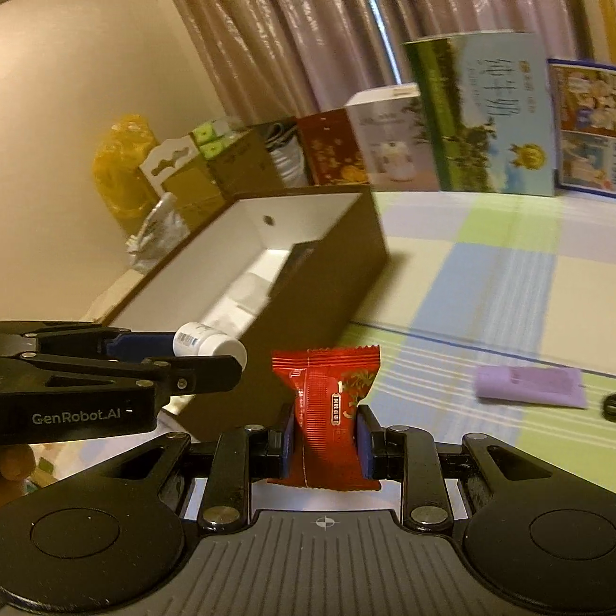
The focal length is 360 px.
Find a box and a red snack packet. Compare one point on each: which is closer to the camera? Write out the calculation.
Box: at (387, 118), depth ≈ 49.7 cm
Red snack packet: at (329, 379), depth ≈ 13.3 cm
Compare the depths: 13.3 < 49.7
Answer: red snack packet
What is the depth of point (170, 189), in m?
1.152
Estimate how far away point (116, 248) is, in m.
1.471
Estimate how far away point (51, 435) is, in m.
0.093
